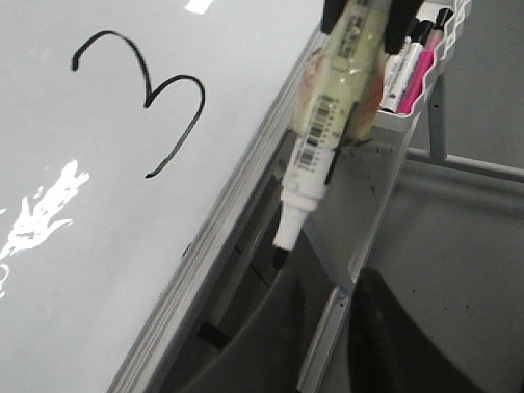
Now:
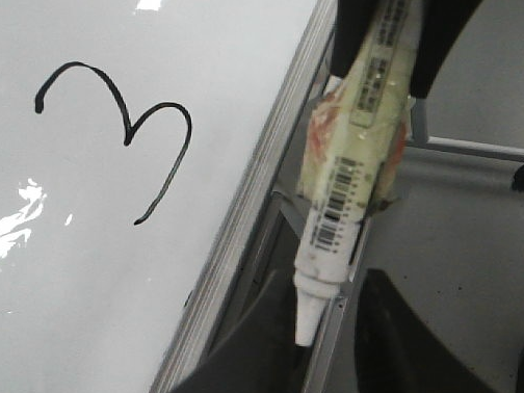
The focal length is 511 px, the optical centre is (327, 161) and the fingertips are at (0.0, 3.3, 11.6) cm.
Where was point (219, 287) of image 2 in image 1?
[215, 244]
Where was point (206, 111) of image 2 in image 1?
[219, 87]
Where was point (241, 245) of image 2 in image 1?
[239, 209]
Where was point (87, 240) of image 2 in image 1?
[103, 186]
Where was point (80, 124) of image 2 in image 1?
[108, 84]
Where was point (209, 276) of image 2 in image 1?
[207, 232]
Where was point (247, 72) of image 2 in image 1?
[260, 58]
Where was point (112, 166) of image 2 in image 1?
[132, 125]
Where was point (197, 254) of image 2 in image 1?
[198, 211]
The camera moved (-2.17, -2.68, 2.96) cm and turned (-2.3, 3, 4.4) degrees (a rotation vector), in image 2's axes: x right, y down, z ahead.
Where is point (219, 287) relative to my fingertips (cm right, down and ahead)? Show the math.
Same point in image 1: (215, 244)
Lens distortion: small
With the camera's turn undone = (215, 244) rotated by (2.3, -3, -4.4) degrees = (193, 233)
Parallax in y = 233 - 287 = -54 px
Pixels from centre = 233 - 161 = 72 px
Depth = (focal length * move down - pixels from centre * move ahead) / parallax = (511 * (-2.68) - 72 * 2.96) / (-54) = (-1369.48 - 213.12) / (-54) = -1582.6 / (-54) = 29.3 cm
Right of the camera = (x - centre x) * depth / focal length = (219 - 327) * 29.3 / 511 = -6.2 cm
Down from the camera = (y - centre y) * depth / focal length = (287 - 161) * 29.3 / 511 = 7.2 cm
Offset = (right, down, depth) - fingertips = (-6.2, 7.2, 29.3) - (0.0, 3.3, 11.6) = (-6.2, 3.9, 17.7) cm
Between the fingers? no
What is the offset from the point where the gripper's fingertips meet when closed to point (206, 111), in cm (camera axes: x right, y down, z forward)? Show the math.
Same point in image 1: (219, 87)
Lens distortion: small
With the camera's turn undone = (219, 87) rotated by (2.3, -3, -4.4) degrees = (184, 75)
Parallax in y = 75 - 111 = -36 px
Pixels from centre = 75 - 161 = -86 px
Depth = (focal length * move down - pixels from centre * move ahead) / parallax = (511 * (-2.68) - (-86) * 2.96) / (-36) = (-1369.48 - (-254.56)) / (-36) = -1114.92 / (-36) = 31.0 cm
Right of the camera = (x - centre x) * depth / focal length = (206 - 327) * 31.0 / 511 = -7.3 cm
Down from the camera = (y - centre y) * depth / focal length = (111 - 161) * 31.0 / 511 = -3.0 cm
Offset = (right, down, depth) - fingertips = (-7.3, -3.0, 31.0) - (0.0, 3.3, 11.6) = (-7.3, -6.3, 19.4) cm
Between the fingers? no
